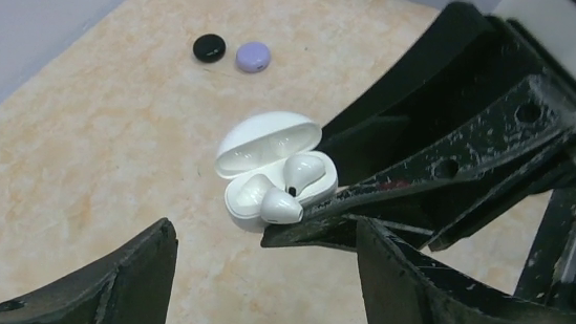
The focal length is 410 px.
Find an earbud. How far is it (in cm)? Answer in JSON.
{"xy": [304, 168], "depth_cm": 16.6}
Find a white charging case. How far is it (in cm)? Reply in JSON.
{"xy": [257, 147], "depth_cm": 16.6}
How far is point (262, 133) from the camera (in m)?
0.162
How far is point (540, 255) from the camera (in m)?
0.418
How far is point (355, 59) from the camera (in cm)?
58.2
